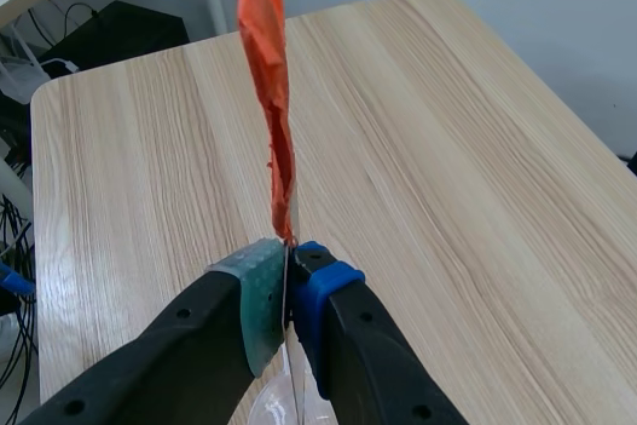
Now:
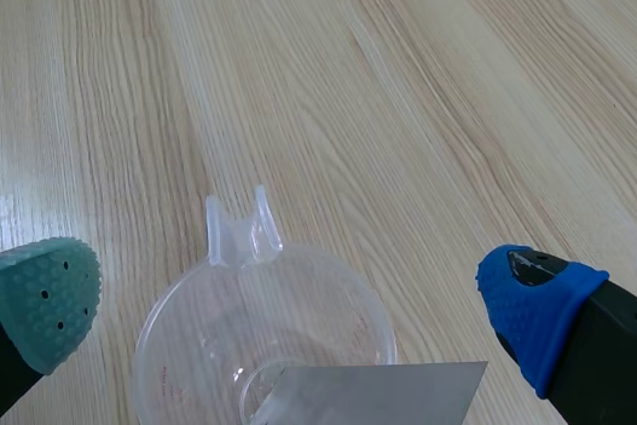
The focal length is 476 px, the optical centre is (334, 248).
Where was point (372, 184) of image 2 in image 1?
[386, 294]
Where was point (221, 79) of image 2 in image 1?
[270, 213]
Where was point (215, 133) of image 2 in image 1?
hidden
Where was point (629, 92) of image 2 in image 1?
[576, 211]
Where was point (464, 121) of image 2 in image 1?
[452, 241]
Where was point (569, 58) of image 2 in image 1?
[531, 185]
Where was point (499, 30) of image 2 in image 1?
[477, 163]
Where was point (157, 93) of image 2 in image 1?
[224, 227]
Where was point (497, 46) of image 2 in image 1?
[476, 177]
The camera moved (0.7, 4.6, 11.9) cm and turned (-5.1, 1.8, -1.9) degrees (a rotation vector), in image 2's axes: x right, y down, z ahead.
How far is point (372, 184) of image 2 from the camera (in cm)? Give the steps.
Same point in image 1: (386, 294)
Lens distortion: small
Without the rotation = (386, 294) rotated by (5.1, -1.8, 1.9) degrees = (370, 253)
Parallax in y = 253 - 184 = 69 px
Pixels from centre = 253 - 248 = 5 px
Depth = (focal length * move down - pixels from centre * move ahead) / parallax = (476 * 4.6 - 5 * 11.9) / 69 = (2189.6 - 59.5) / 69 = 2130.1 / 69 = 30.9 cm
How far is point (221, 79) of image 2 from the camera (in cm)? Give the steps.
Same point in image 1: (270, 213)
Lens distortion: small
Without the rotation = (270, 213) rotated by (5.1, -1.8, 1.9) degrees = (256, 167)
Parallax in y = 167 - 79 = 88 px
Pixels from centre = 167 - 248 = -81 px
Depth = (focal length * move down - pixels from centre * move ahead) / parallax = (476 * 4.6 - (-81) * 11.9) / 88 = (2189.6 - (-963.9)) / 88 = 3153.5 / 88 = 35.8 cm
